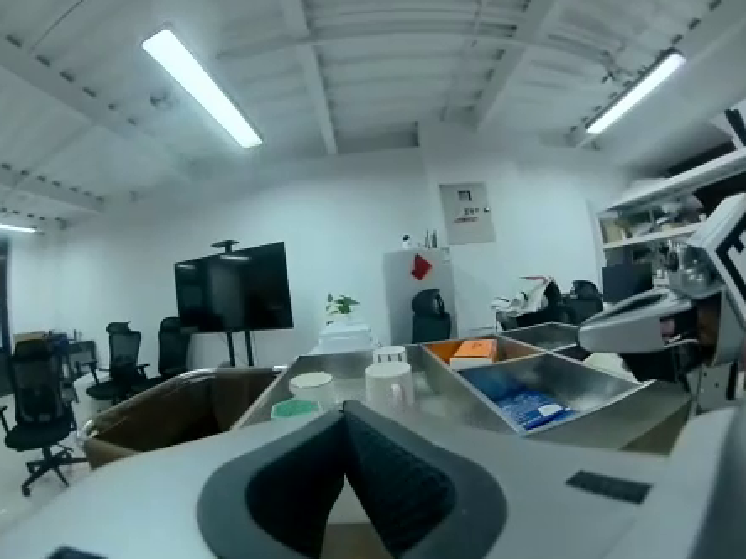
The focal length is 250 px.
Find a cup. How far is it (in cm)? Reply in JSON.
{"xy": [388, 381], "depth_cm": 40.7}
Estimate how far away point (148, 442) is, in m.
0.40
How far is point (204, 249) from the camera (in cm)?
266.9
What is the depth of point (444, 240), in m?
2.19
